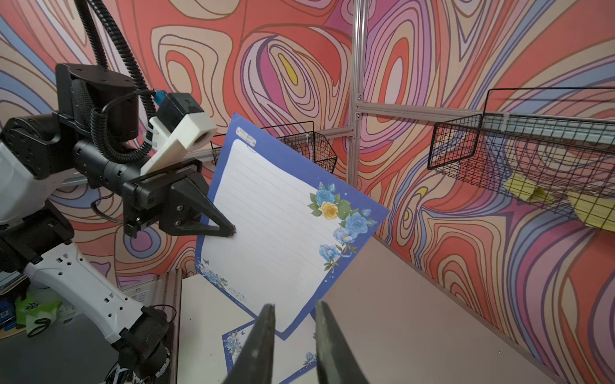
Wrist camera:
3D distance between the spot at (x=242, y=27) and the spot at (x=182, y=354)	81.1 cm
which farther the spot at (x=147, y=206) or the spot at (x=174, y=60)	the spot at (x=174, y=60)
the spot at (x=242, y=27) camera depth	60.2 cm
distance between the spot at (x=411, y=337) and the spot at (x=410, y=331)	1.4 cm
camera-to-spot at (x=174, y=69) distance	57.8 cm
